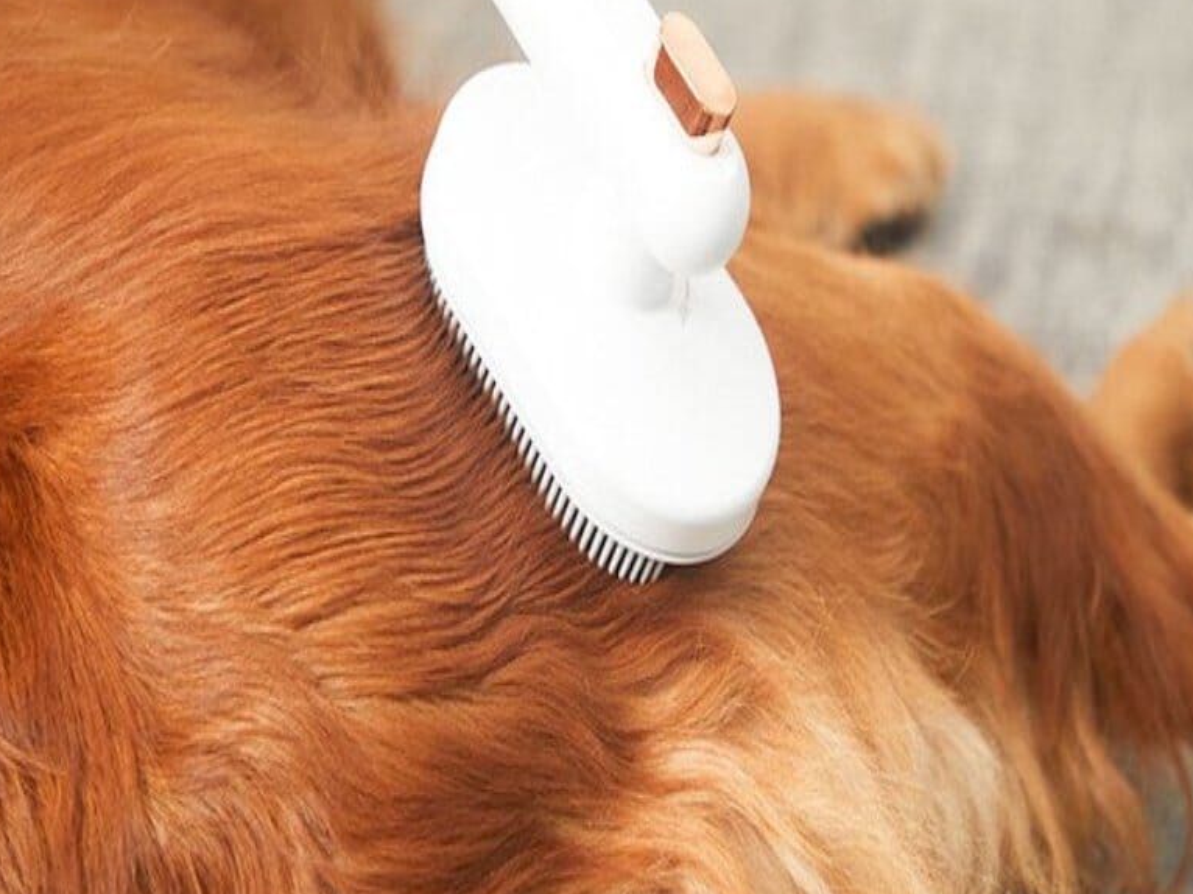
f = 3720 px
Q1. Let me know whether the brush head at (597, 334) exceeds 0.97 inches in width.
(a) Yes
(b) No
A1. a

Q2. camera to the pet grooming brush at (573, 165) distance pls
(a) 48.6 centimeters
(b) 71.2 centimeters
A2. b

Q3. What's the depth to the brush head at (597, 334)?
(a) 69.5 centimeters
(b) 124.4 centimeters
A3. a

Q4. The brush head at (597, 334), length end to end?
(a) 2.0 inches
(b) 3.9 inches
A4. b

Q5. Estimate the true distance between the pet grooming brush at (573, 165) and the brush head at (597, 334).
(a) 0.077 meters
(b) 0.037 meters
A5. b

